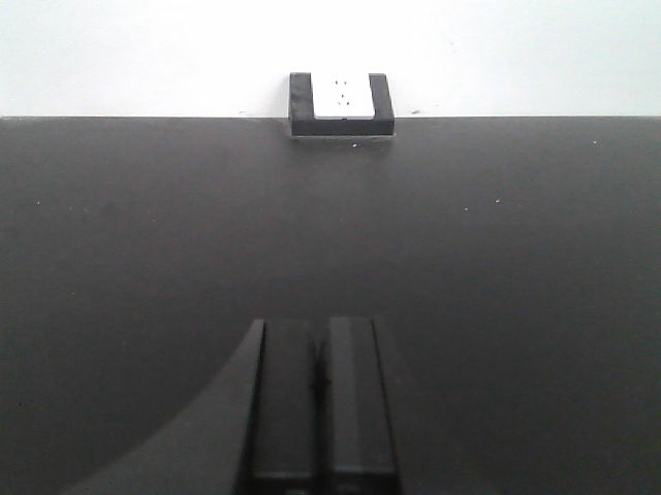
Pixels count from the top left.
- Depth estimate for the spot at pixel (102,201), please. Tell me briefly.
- From the lens, the spot at pixel (102,201) is about 52.4 cm away.
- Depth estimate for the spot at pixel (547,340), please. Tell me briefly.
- From the lens, the spot at pixel (547,340) is about 36.0 cm away.
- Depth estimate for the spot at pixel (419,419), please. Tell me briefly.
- From the lens, the spot at pixel (419,419) is about 8.5 cm away.
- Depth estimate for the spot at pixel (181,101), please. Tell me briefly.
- From the lens, the spot at pixel (181,101) is about 76.7 cm away.
